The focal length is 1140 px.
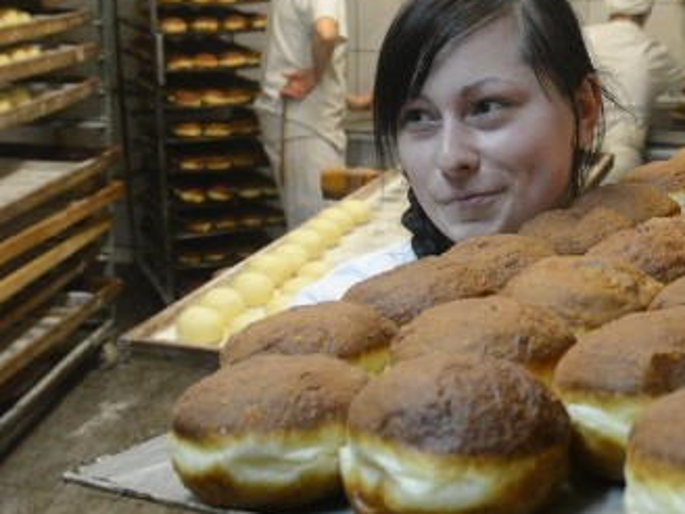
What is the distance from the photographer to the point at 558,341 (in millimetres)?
813

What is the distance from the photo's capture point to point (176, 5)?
4.90 m

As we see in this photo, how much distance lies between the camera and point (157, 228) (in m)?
5.56

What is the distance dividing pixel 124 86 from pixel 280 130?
99 cm

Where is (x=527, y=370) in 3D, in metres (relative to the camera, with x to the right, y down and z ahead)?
(0.13, 0.08, 0.77)

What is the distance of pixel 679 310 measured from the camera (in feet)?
2.58

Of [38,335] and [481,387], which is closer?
[481,387]

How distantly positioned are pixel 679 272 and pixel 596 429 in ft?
0.92

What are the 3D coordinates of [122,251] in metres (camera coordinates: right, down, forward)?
(-1.06, -0.04, 5.81)

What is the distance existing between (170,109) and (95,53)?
0.83 meters

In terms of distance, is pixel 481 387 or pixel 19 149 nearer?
pixel 481 387

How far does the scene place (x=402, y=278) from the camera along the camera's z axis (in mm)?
942

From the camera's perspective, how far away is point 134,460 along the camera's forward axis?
811 millimetres

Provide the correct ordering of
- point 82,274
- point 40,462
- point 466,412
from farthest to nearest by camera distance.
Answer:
1. point 82,274
2. point 40,462
3. point 466,412

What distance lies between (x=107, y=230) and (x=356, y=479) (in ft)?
12.6

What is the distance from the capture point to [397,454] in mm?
675

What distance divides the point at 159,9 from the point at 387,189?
2.17 m

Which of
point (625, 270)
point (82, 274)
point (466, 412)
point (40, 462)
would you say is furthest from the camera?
point (82, 274)

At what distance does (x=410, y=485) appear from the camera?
664 millimetres

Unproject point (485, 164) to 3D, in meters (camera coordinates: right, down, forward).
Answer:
(0.14, -0.09, 1.14)

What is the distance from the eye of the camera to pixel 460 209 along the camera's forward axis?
1.18m

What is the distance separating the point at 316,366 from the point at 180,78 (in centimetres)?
443
